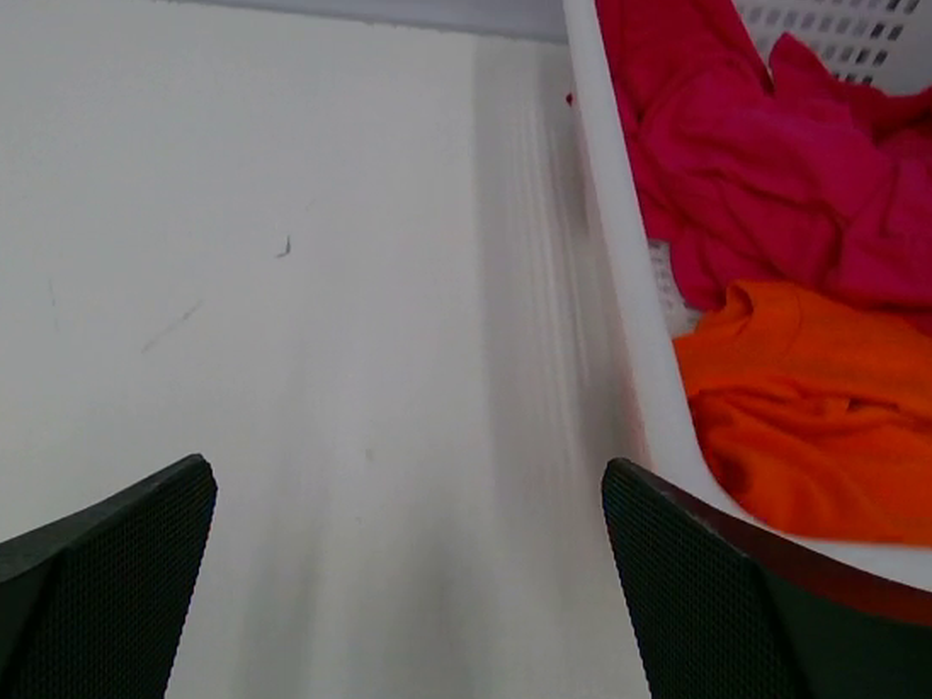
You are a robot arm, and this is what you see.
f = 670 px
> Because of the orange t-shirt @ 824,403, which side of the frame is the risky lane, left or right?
right
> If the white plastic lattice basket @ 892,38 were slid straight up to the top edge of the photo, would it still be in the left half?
no
